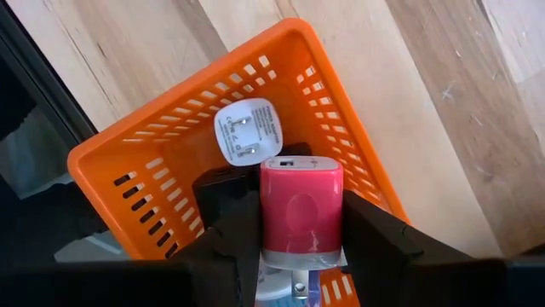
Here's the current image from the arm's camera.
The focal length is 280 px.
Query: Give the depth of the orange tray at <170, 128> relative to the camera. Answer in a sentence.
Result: The camera is 14.0 centimetres from the orange tray at <170, 128>.
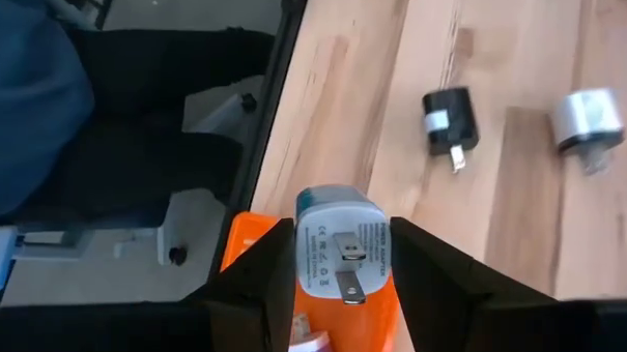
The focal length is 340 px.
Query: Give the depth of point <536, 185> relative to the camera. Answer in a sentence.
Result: The camera is 23.1 centimetres from point <536, 185>.
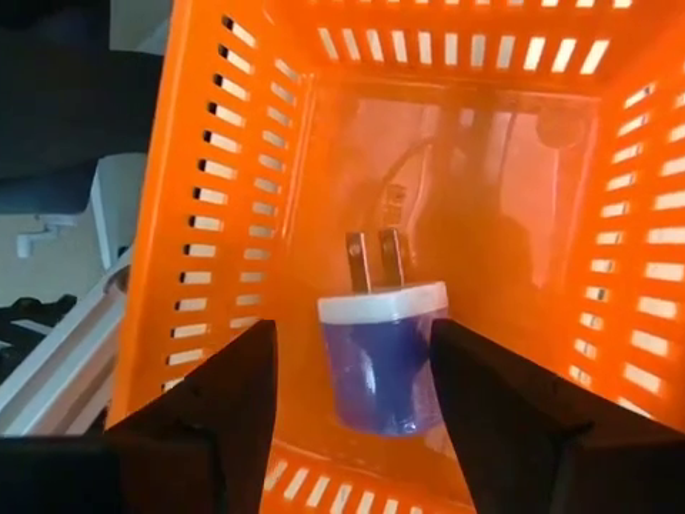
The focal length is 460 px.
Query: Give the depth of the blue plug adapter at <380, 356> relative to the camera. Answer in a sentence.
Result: The camera is 12.3 centimetres from the blue plug adapter at <380, 356>.
